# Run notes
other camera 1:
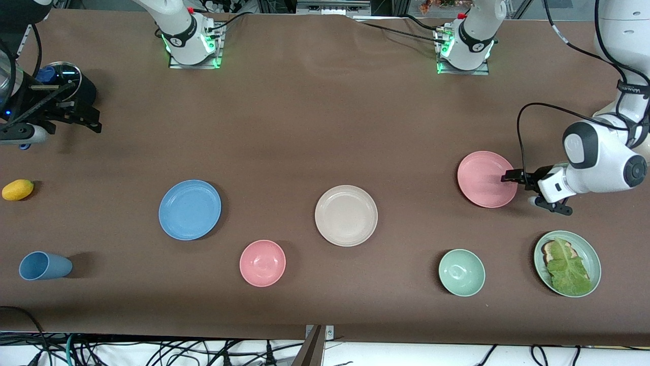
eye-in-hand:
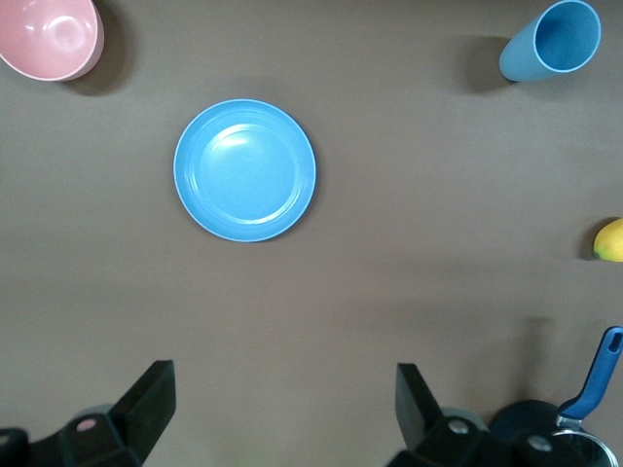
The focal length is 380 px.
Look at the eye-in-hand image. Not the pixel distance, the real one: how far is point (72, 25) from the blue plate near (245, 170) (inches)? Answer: ~11.6 in.
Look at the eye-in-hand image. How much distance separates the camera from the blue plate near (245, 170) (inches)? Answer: ~21.4 in.
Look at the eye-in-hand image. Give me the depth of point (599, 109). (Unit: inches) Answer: ~21.5 in.
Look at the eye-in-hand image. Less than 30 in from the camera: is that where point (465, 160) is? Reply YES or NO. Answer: YES.
